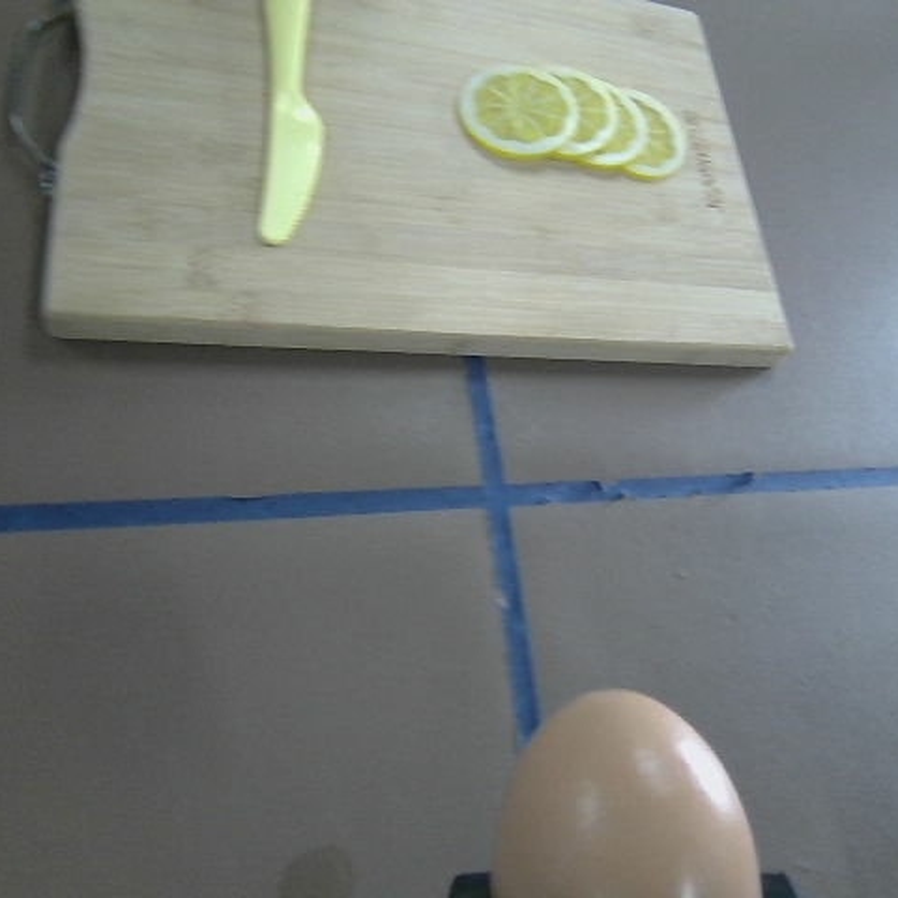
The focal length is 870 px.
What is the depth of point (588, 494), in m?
0.381
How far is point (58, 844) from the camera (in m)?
0.259
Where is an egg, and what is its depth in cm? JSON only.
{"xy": [622, 805], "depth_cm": 14.8}
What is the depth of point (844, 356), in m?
0.482
